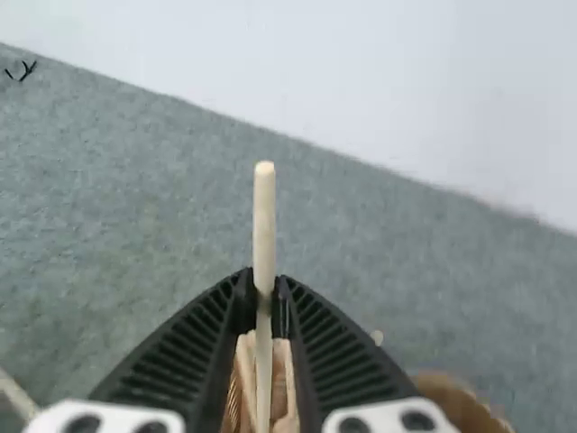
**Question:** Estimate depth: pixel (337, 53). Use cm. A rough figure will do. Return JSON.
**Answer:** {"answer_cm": 48}

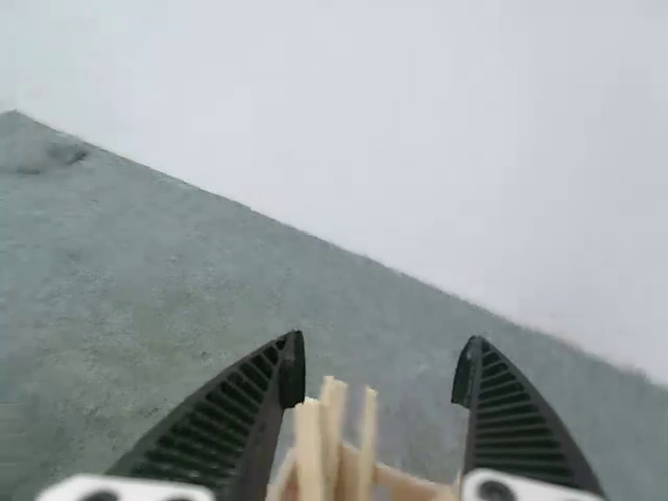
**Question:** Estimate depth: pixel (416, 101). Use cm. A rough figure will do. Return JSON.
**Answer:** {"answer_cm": 49}

